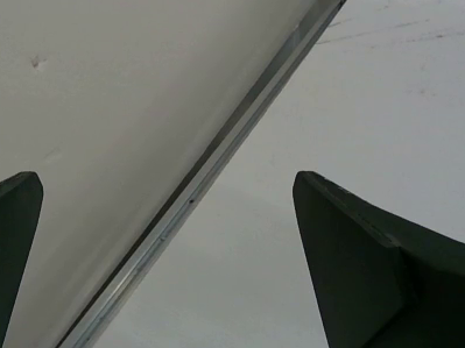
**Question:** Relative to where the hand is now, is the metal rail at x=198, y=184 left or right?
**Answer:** right

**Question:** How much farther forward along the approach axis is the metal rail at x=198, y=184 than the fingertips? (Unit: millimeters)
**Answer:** ~146 millimeters

